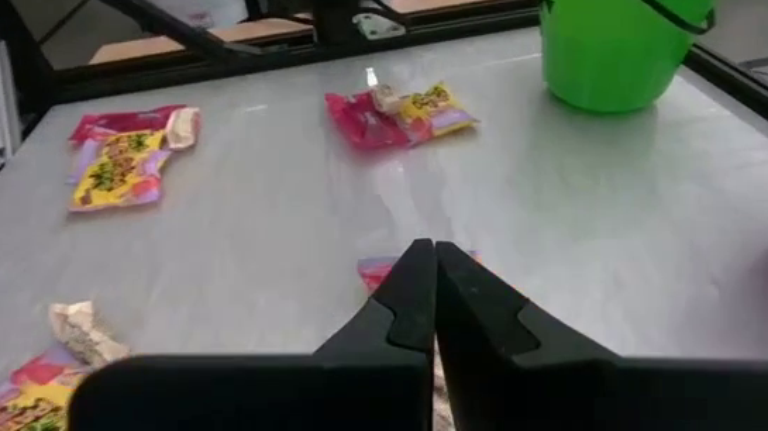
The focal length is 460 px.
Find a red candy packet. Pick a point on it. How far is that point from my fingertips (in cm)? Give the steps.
Where the fingertips would meet: pixel (436, 256), depth ≈ 10.9 cm
Red candy packet: pixel (99, 126), depth ≈ 48.2 cm
Forward = object depth - fingertip depth = 48.2 - 10.9 = 37.3 cm
Right of the fingertips ≈ -32.2 cm
Down from the fingertips ≈ -7.4 cm
Total distance = √(forward² + right² + down²) = √(37.3² + (-32.2)² + (-7.4)²) = 49.8 cm
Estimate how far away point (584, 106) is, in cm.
43.1
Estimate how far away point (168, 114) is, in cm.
49.1
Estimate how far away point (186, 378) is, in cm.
3.4
